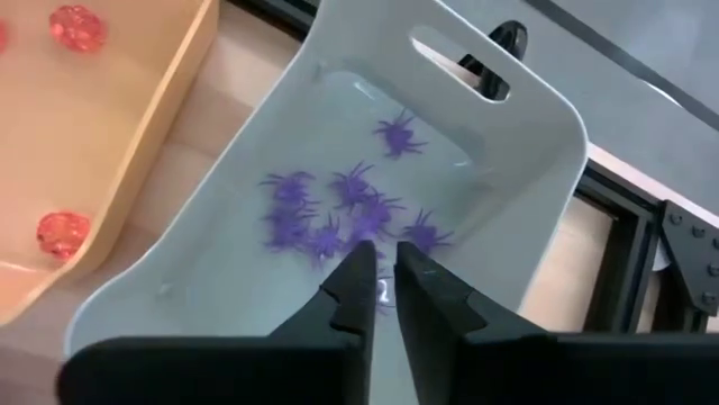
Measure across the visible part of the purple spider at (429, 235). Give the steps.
Actual size ~ 2.3 cm
Edge pixels: (414, 221), (442, 246)
Size in the image = sqrt((442 - 414)**2 + (246 - 221)**2) = 38 px
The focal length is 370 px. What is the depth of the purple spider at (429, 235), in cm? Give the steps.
Distance from the camera = focal length * actual size / size in the image = 370 * 2.3 / 38 = 22.4 cm
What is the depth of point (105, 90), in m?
0.19
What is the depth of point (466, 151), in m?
0.23
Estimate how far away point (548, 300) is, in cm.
24.6
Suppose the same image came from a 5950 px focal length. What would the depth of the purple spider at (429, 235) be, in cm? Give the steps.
Distance from the camera = focal length * actual size / size in the image = 5950 * 2.3 / 38 = 360.1 cm
